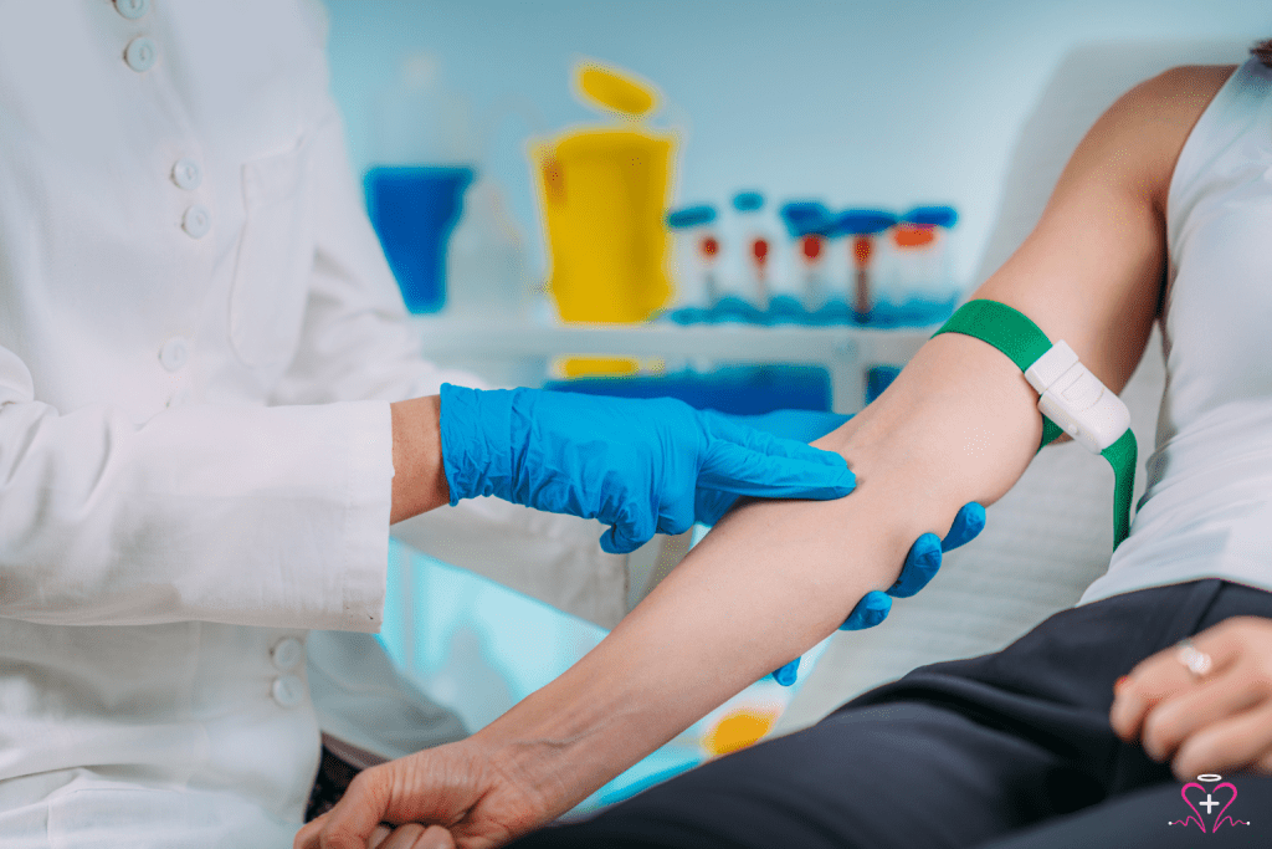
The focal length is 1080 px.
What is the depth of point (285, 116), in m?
0.643
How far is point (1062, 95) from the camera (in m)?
0.809
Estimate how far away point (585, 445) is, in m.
0.559
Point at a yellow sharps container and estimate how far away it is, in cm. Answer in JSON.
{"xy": [606, 208], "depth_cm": 98.2}
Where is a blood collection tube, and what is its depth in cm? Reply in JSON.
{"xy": [809, 251], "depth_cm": 88.9}
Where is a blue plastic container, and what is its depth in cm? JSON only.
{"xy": [417, 225], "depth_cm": 105.8}
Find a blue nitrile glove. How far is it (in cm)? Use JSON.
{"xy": [620, 460], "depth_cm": 55.7}
